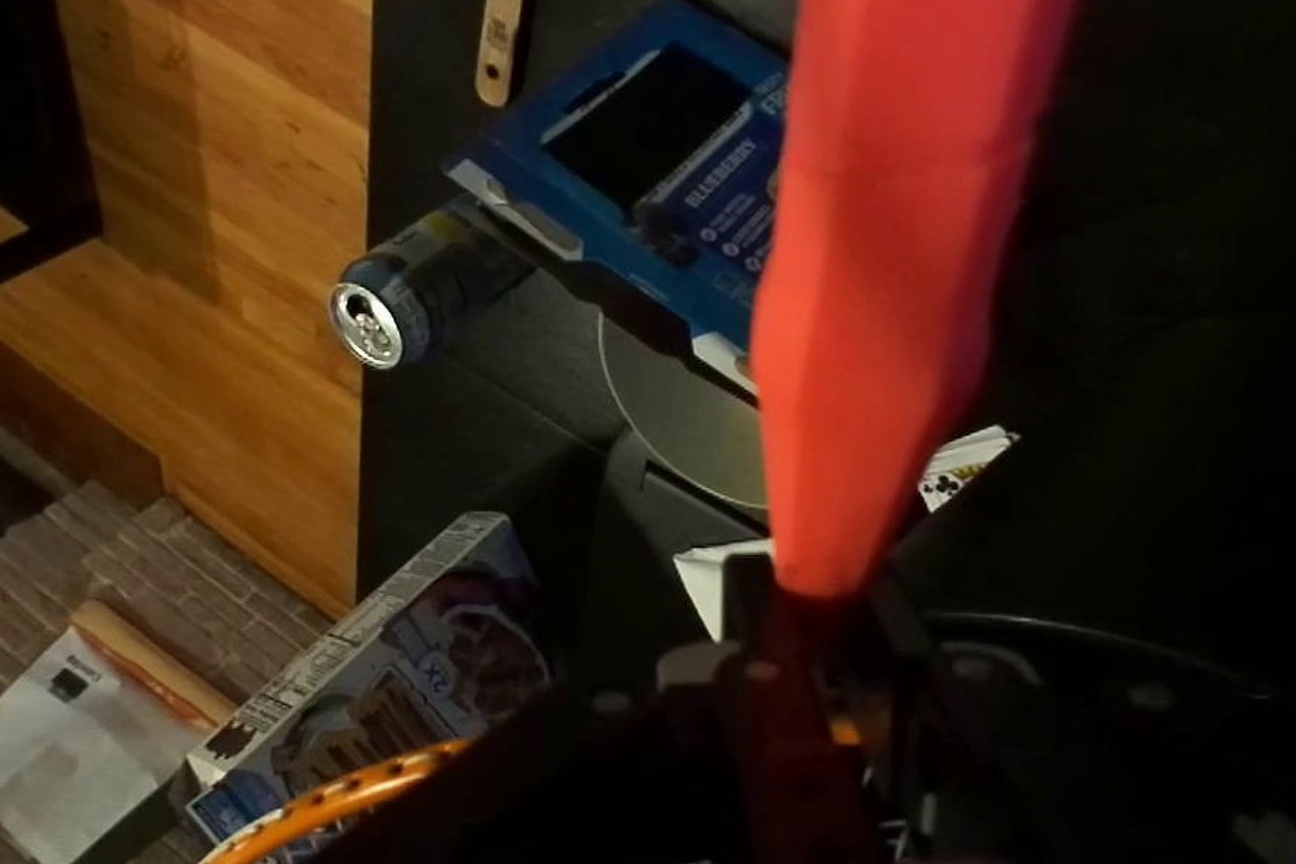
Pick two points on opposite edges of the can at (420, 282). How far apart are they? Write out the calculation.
Physical size ≈ 6.3 cm
Edges: (388, 240), (453, 326)
Size in pixels = √((453 - 388)² + (326 - 240)²) = 108 px
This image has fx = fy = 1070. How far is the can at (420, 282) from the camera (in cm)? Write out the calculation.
Distance = focal length · physical size / size in pixels = 1070 · 6.3 / 108 = 62.4 cm
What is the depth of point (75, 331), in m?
3.164
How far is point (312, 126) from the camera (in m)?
2.009
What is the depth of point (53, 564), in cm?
353.5
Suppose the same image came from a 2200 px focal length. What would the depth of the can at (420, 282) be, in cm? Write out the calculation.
Distance = focal length · physical size / size in pixels = 2200 · 6.3 / 108 = 128.3 cm
